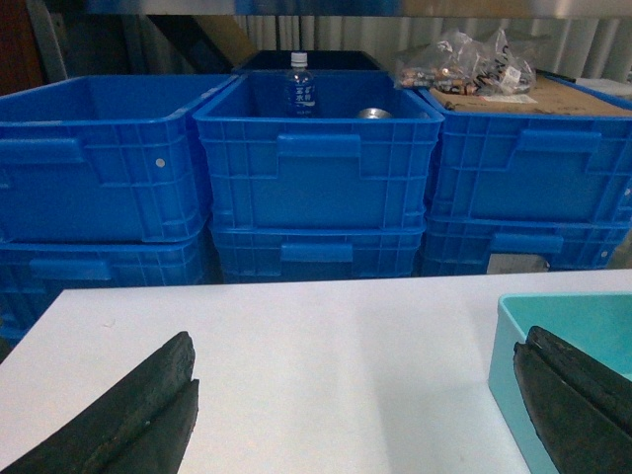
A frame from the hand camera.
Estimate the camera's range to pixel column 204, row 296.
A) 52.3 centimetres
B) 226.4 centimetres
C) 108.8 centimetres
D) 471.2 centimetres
A

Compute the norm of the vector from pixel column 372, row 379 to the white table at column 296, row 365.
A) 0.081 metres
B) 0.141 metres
A

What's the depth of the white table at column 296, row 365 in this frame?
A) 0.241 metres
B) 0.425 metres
B

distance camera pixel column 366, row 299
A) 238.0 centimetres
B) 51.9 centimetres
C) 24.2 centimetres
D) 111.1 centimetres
B

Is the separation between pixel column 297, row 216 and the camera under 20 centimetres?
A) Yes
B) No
B

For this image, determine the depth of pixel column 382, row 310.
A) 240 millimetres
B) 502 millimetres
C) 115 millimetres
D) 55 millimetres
B

